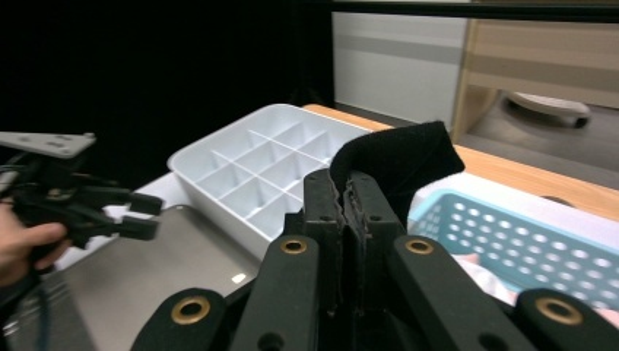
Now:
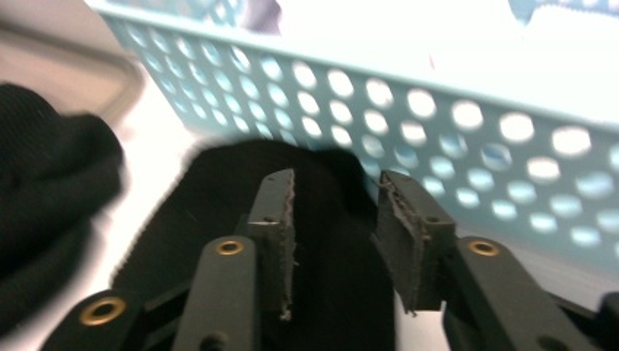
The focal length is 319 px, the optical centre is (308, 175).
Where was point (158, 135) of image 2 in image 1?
out of view
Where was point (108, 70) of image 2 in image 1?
hidden
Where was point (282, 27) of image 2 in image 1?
hidden
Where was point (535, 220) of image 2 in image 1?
out of view
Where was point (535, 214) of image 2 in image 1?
out of view
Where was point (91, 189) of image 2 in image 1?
out of view
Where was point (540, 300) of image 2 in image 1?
on the gripper
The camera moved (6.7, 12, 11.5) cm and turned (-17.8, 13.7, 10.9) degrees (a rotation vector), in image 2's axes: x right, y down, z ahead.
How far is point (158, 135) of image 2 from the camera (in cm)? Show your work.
Match in image 1: out of view, so can't triangulate
Estimated depth ≈ 20.6 cm
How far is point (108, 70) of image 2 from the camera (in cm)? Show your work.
Match in image 1: hidden, so can't triangulate
Estimated depth ≈ 24.7 cm
